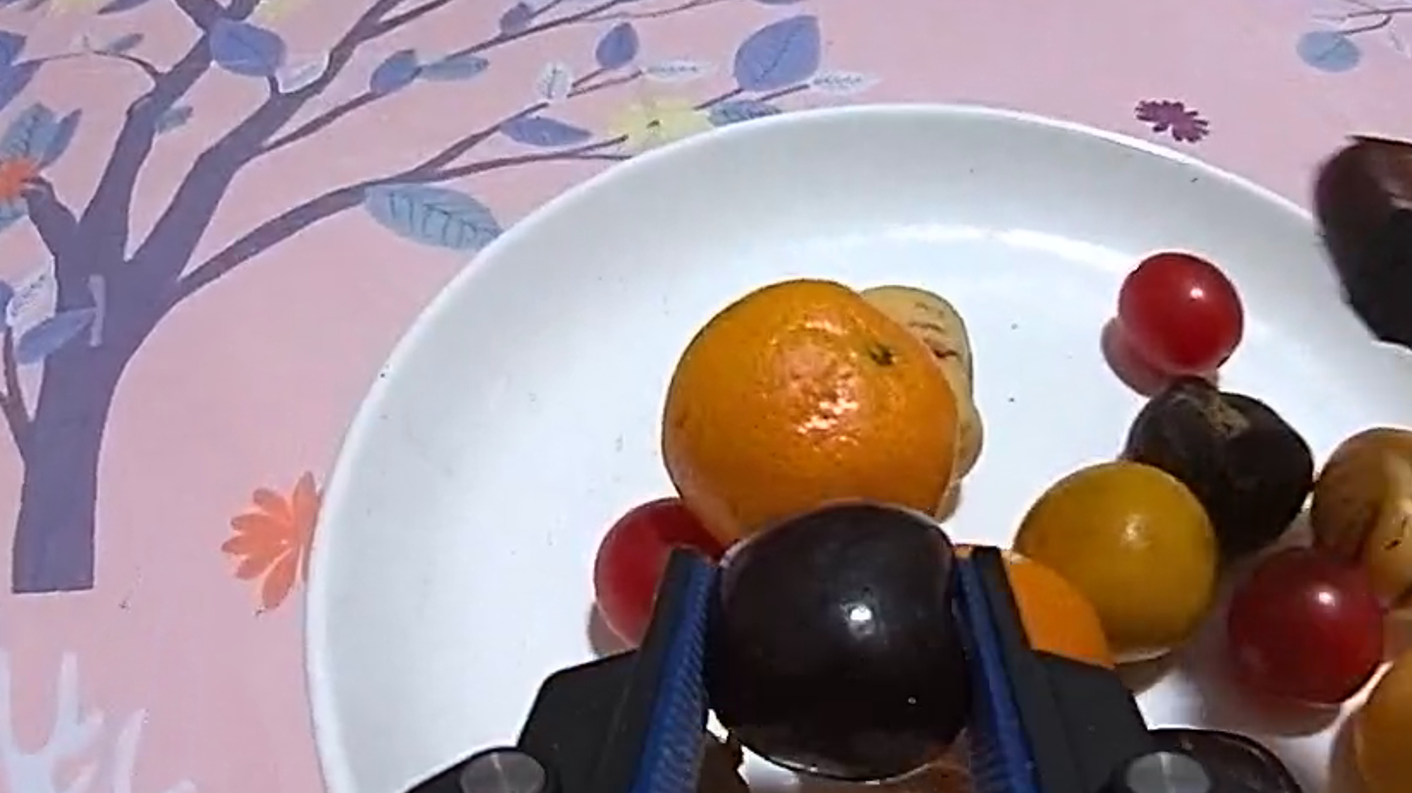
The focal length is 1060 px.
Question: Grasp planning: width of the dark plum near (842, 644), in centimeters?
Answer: My estimate is 2.7 centimeters.

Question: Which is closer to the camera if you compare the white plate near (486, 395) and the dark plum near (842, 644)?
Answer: The dark plum, by the look of it.

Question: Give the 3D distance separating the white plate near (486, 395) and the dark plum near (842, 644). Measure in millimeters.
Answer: Somewhere around 125 millimeters.

